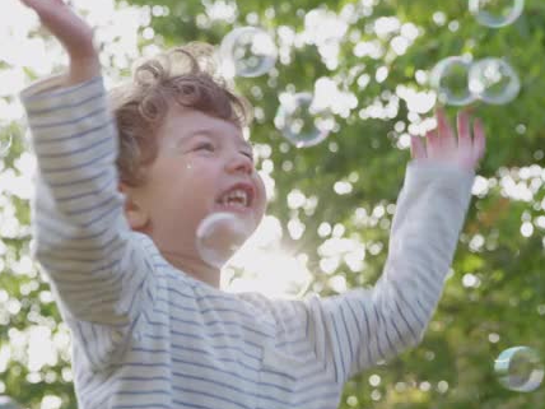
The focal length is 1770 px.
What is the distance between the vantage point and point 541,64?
25.8 feet

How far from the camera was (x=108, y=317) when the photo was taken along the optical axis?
8.51ft

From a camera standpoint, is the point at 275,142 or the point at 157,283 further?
the point at 275,142

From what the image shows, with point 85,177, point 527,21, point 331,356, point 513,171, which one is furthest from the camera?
point 513,171

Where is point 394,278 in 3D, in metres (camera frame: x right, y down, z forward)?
(0.21, 0.13, 3.08)

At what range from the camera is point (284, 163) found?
11.1 metres

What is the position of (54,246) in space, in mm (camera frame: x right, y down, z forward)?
(-310, 60, 2510)

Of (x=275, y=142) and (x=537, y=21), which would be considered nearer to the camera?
(x=537, y=21)

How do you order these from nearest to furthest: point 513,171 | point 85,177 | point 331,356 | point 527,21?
point 85,177 → point 331,356 → point 527,21 → point 513,171

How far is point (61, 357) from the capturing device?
1116cm

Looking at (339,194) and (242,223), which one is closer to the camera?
(242,223)

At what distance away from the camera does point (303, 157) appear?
10.9 m

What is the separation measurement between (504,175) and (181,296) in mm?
7374

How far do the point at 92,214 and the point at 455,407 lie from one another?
254 inches

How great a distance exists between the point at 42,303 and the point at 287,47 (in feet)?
7.38

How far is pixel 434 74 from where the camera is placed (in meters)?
5.12

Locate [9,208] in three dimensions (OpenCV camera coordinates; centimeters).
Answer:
(-174, 3, 1171)

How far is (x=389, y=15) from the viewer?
34.1ft

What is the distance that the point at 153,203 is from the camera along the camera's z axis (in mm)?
2979

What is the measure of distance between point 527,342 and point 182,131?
663 cm

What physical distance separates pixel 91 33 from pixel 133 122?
0.58m

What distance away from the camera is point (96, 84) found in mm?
2540

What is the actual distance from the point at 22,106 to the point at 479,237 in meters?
8.16
